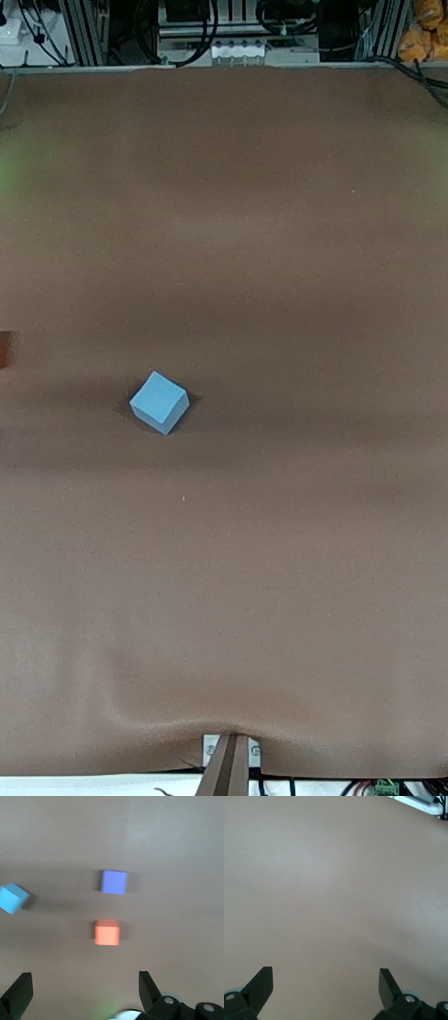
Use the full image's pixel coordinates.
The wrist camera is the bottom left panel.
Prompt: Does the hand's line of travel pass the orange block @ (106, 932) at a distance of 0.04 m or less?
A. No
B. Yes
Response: A

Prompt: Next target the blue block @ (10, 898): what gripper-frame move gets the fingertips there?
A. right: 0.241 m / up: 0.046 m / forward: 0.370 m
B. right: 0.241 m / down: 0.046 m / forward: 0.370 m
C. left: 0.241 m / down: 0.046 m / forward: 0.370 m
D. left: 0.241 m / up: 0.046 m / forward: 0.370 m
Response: D

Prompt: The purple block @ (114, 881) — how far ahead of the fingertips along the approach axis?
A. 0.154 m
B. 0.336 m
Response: B

